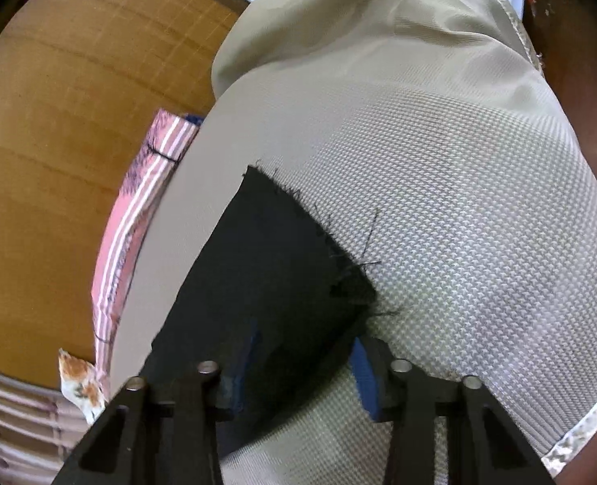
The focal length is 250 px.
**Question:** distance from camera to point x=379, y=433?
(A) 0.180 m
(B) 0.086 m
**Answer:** B

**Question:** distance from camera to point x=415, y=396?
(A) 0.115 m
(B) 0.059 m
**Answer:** B

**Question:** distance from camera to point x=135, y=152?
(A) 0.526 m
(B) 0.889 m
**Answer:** A

